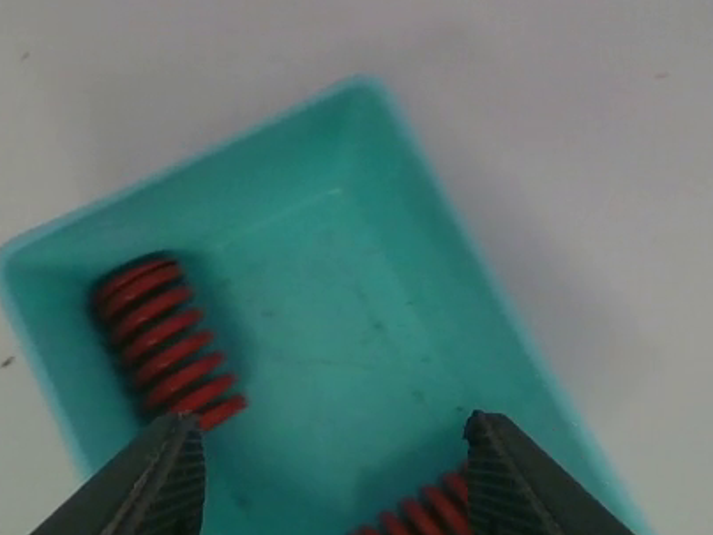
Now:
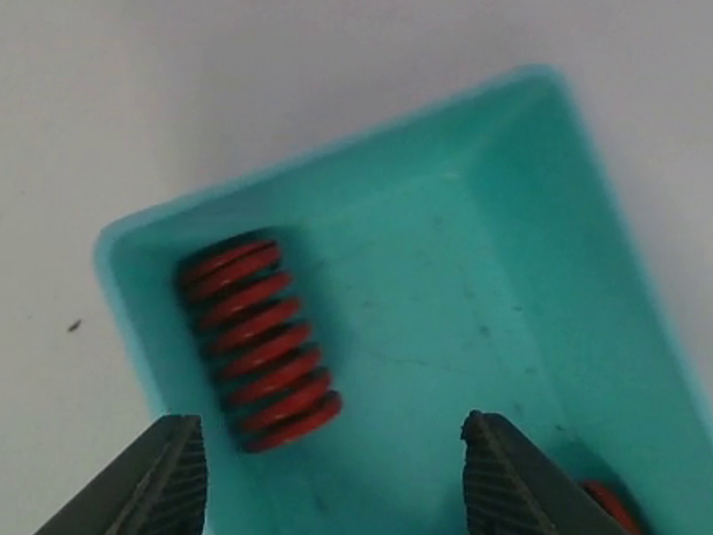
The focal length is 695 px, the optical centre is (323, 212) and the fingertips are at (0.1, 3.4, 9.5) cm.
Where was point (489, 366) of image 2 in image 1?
[387, 359]
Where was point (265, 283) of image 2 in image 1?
[166, 295]
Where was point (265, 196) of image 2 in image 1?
[157, 218]
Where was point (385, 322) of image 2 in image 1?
[286, 328]
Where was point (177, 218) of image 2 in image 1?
[70, 232]
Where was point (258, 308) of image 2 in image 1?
[161, 318]
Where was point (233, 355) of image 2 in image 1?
[141, 364]
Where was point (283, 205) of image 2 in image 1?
[179, 227]
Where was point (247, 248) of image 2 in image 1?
[149, 266]
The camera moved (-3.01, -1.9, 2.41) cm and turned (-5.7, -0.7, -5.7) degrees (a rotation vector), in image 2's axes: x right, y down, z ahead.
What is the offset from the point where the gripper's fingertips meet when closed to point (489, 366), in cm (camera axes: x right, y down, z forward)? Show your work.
In image 1: (387, 359)
Lens distortion: small
With the camera's turn undone = (387, 359) rotated by (5.7, 0.7, 5.7) degrees = (383, 294)
Disparity in x = 383 − 489 = -106 px
Pixels from centre = 383 − 323 = 60 px
Depth = (focal length × move right − pixels from centre × move ahead) / disparity = (695 × (-3.01) − 60 × 2.41) / (-106) = (-2091.95 − 144.6) / (-106) = -2236.55 / (-106) = 21.1 cm
Right of the camera = (x − centre x) × depth / focal length = (489 − 323) × 21.1 / 695 = 5.0 cm
Down from the camera = (y − centre y) × depth / focal length = (366 − 212) × 21.1 / 695 = 4.7 cm
Offset = (right, down, depth) − fingertips = (5.0, 4.7, 21.1) − (0.1, 3.4, 9.5) = (4.9, 1.3, 11.6) cm
Would the fingertips close on that exact spot? no
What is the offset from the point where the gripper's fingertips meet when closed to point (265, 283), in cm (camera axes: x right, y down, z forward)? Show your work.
In image 1: (166, 295)
Lens distortion: small
With the camera's turn undone = (166, 295) rotated by (5.7, 0.7, 5.7) degrees = (172, 210)
Disparity in x = 172 − 265 = -93 px
Pixels from centre = 172 − 323 = -151 px
Depth = (focal length × move right − pixels from centre × move ahead) / disparity = (695 × (-3.01) − (-151) × 2.41) / (-93) = (-2091.95 − (-363.91)) / (-93) = -1728.04 / (-93) = 18.6 cm
Right of the camera = (x − centre x) × depth / focal length = (265 − 323) × 18.6 / 695 = -1.6 cm
Down from the camera = (y − centre y) × depth / focal length = (283 − 212) × 18.6 / 695 = 1.9 cm
Offset = (right, down, depth) − fingertips = (-1.6, 1.9, 18.6) − (0.1, 3.4, 9.5) = (-1.7, -1.5, 9.1) cm
Would the fingertips close on that exact spot? no
